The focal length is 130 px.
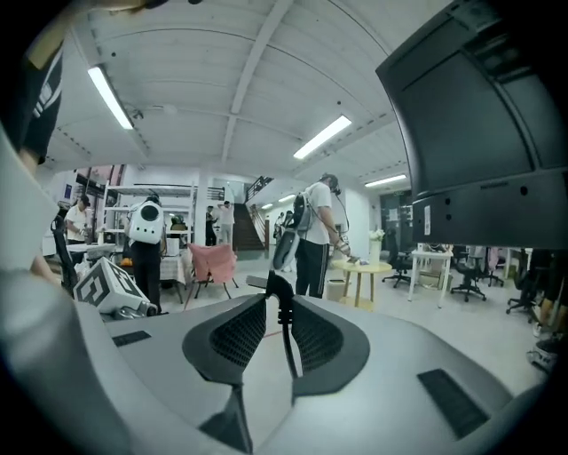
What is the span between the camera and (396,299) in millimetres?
1546

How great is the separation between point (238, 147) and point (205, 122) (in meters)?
0.89

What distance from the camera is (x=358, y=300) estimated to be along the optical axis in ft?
3.47

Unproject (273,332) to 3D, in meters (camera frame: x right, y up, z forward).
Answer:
(-0.073, -1.064, 1.152)

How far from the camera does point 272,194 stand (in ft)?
16.29

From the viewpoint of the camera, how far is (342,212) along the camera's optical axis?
376.4cm

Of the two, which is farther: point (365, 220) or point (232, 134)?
point (365, 220)

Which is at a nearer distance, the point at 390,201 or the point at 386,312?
the point at 386,312

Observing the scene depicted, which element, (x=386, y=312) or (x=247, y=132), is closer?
(x=386, y=312)

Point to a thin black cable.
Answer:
(285,333)

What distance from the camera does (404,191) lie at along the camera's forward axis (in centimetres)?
364.8

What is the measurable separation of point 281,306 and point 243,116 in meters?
2.39

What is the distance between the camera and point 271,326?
1248 millimetres

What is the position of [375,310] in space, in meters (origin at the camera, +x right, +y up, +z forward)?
(1.259, -1.105, 1.397)

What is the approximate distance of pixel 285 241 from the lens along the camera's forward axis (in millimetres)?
1348

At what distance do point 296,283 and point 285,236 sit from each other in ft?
2.00

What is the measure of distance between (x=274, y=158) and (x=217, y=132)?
4.756 ft

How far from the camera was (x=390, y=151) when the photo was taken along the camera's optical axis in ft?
7.78
